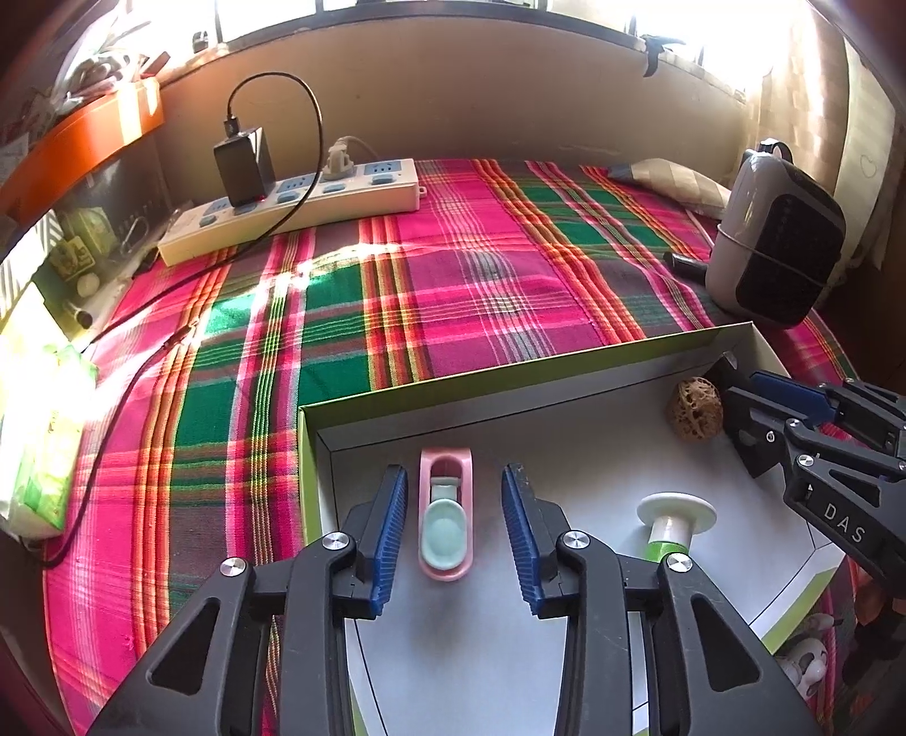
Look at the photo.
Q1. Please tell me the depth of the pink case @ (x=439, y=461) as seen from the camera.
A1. About 4.6 inches from the camera.

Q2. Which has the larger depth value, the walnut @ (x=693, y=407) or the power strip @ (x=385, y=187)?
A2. The power strip is further.

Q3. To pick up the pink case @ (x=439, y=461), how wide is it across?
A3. Maybe 0.7 inches.

